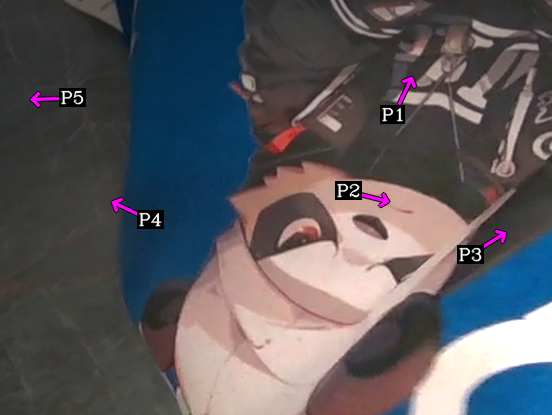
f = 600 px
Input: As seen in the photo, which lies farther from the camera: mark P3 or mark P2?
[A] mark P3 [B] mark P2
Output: B
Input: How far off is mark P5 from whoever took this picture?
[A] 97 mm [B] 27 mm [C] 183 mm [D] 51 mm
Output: C
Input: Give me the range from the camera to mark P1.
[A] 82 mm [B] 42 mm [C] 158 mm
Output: C
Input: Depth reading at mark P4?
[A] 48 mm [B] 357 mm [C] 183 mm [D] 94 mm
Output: C
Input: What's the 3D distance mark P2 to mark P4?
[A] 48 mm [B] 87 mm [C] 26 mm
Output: B
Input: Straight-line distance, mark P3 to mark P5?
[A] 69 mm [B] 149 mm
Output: B
